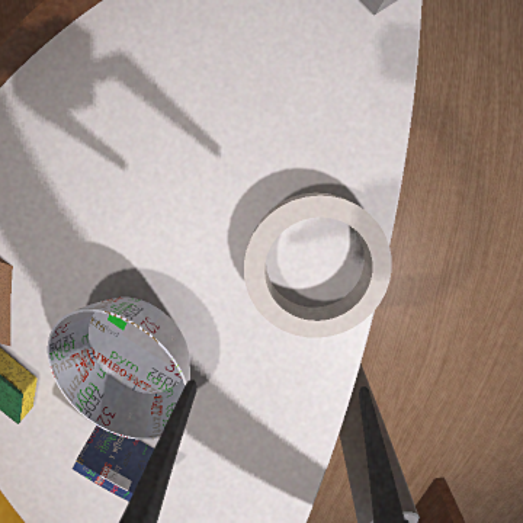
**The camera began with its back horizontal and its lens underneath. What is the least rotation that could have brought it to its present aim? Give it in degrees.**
Approximately 17 degrees.

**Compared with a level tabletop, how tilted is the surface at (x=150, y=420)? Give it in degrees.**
Approximately 77 degrees.

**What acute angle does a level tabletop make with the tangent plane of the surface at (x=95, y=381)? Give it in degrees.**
Approximately 75 degrees.

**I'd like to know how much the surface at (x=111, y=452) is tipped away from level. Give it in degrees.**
Approximately 90 degrees.

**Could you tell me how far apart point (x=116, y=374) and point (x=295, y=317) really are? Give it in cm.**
Approximately 18.8 centimetres.

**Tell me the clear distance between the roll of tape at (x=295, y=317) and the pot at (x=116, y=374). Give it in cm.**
Approximately 6.7 centimetres.

